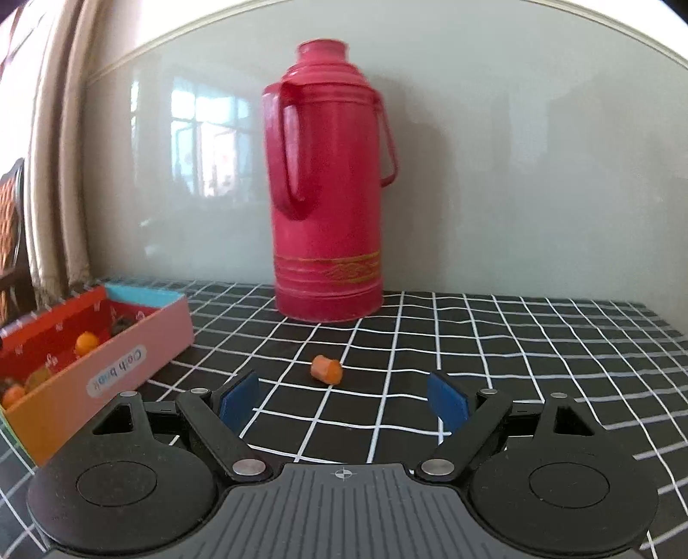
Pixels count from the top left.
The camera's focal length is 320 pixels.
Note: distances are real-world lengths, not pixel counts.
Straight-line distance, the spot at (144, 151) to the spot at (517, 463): 742mm.
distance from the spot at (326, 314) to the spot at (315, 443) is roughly 198mm
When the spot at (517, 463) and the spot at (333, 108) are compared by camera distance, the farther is the spot at (333, 108).
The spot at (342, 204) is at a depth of 349mm.
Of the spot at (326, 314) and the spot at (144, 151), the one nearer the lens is the spot at (326, 314).
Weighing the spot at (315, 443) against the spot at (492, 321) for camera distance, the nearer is the spot at (315, 443).
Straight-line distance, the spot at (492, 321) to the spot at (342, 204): 231mm.
